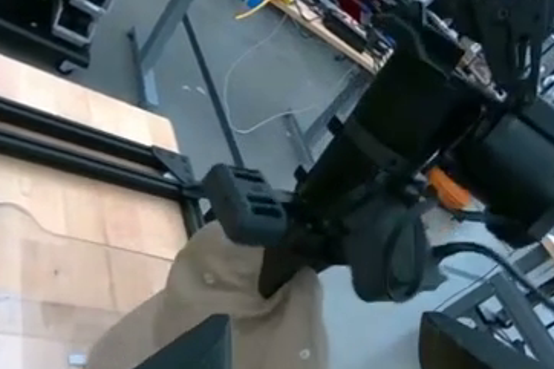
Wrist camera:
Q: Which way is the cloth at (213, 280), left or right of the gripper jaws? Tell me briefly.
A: Looks like left.
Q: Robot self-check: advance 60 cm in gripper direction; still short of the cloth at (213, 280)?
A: No.
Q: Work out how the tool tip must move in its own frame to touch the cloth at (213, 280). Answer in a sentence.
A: Move 6.1 cm to the left, 11.1 cm down and 27.2 cm forward.
